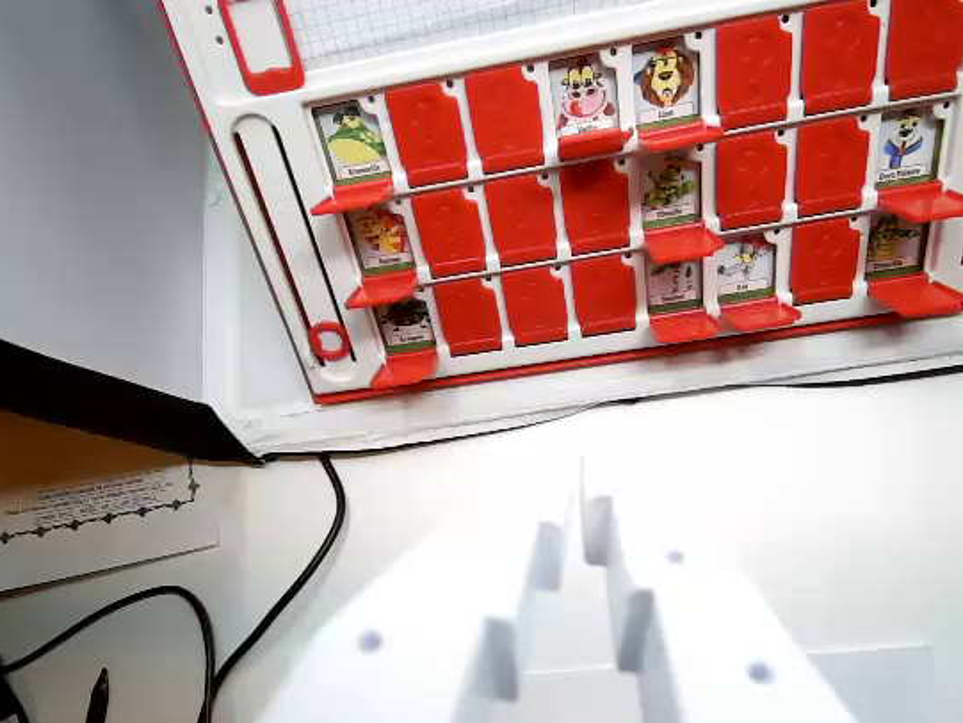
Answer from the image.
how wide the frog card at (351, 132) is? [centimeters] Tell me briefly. Best guess: 2.4 centimetres.
